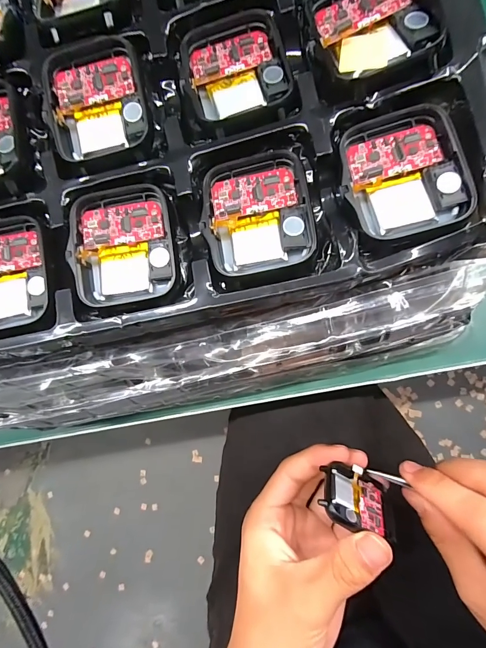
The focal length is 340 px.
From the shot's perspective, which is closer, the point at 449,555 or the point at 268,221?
the point at 268,221

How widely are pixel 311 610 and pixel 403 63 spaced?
24.6 cm

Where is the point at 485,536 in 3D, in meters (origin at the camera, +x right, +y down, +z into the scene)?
(0.119, 0.104, 0.166)

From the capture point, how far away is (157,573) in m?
0.89

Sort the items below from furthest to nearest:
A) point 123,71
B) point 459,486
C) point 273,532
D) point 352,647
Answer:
point 352,647, point 273,532, point 459,486, point 123,71

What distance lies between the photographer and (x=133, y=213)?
0.13m

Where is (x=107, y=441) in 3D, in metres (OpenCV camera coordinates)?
(-0.374, 0.326, 0.937)

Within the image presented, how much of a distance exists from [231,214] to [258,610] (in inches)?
8.51

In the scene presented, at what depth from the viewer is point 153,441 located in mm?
939

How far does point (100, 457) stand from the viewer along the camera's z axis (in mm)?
941

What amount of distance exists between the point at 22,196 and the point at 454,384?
3.228 feet

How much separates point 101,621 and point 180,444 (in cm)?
48.5

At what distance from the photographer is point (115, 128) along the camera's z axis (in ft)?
0.43

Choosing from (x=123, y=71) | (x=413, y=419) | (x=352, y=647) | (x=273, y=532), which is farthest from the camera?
(x=413, y=419)

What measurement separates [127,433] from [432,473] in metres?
0.88

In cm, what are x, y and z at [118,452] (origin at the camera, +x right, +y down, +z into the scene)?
(-34.4, 35.6, 94.1)

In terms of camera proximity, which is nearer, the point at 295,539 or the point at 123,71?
the point at 123,71

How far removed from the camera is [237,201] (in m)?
0.12

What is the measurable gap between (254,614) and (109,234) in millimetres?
219

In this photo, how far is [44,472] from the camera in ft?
3.13

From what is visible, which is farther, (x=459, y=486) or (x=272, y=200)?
(x=459, y=486)

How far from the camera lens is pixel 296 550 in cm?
22.7

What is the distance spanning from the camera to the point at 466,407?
851 mm
